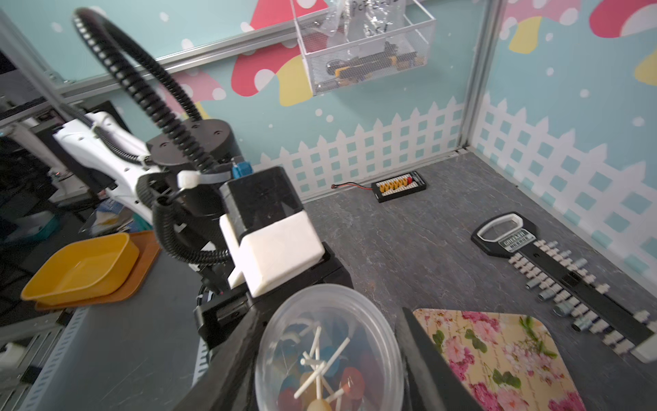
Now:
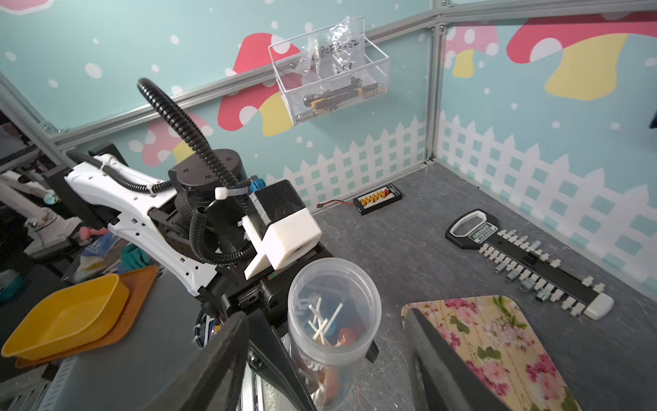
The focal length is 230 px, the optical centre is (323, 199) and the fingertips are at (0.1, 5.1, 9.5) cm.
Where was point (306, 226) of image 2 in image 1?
[299, 242]
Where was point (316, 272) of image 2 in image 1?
[309, 303]
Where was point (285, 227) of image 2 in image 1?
[267, 241]
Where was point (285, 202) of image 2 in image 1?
[272, 201]
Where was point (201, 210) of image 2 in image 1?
[163, 200]
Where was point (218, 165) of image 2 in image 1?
[190, 144]
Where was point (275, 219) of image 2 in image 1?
[254, 227]
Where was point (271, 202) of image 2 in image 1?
[252, 200]
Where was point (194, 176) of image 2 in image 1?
[171, 152]
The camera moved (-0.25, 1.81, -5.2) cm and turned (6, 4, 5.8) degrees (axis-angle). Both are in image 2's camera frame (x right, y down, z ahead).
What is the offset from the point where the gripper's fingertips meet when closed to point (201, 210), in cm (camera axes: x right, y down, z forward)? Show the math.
In image 1: (163, 200)
Lens distortion: small
With the camera's turn undone = (163, 200) rotated by (-6, -4, -5.8) degrees = (138, 243)
Shift in x = 138 - 201 = -63 px
Pixels from centre = 138 - 323 = -185 px
Depth = (focal length * move right - pixels from centre * move ahead) / shift = (230 * (-0.25) - (-185) * (-5.2)) / (-63) = (-57.5 - 962) / (-63) = -1019.5 / (-63) = 16.2 cm
Right of the camera = (x - centre x) * depth / focal length = (201 - 323) * 16.2 / 230 = -8.6 cm
Down from the camera = (y - centre y) * depth / focal length = (210 - 199) * 16.2 / 230 = 0.8 cm
Offset = (right, down, depth) - fingertips = (-8.6, 0.8, 16.2) - (0.1, 5.1, 9.5) = (-8.7, -4.3, 6.7) cm
Between the fingers? no
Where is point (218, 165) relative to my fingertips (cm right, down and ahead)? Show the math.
In image 1: (190, 144)
Lens distortion: small
With the camera's turn undone = (190, 144) rotated by (-6, -4, -5.8) degrees = (166, 182)
Shift in x = 166 - 218 = -52 px
Pixels from centre = 166 - 323 = -157 px
Depth = (focal length * move right - pixels from centre * move ahead) / shift = (230 * (-0.25) - (-157) * (-5.2)) / (-52) = (-57.5 - 816.4) / (-52) = -873.9 / (-52) = 16.8 cm
Right of the camera ~ -7.7 cm
Down from the camera ~ -2.3 cm
Offset = (right, down, depth) - fingertips = (-7.7, -2.3, 16.8) - (0.1, 5.1, 9.5) = (-7.8, -7.4, 7.3) cm
Between the fingers? no
